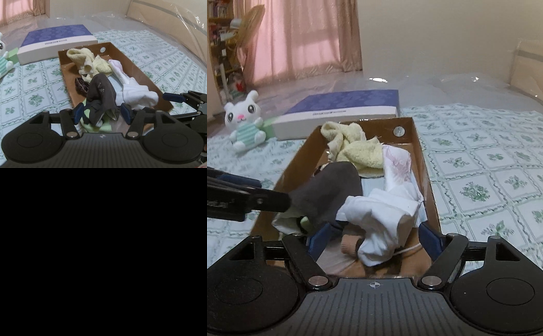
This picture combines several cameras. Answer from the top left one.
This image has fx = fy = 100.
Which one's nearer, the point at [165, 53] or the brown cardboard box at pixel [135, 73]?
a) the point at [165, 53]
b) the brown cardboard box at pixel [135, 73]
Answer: b
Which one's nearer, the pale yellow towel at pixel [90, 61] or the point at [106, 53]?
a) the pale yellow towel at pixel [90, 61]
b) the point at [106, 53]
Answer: a
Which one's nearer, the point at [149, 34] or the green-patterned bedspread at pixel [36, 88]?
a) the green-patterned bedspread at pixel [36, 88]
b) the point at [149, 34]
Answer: a
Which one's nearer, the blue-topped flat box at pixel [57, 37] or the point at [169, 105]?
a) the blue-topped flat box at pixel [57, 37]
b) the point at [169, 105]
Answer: b
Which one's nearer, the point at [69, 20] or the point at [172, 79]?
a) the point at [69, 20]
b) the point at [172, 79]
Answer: b
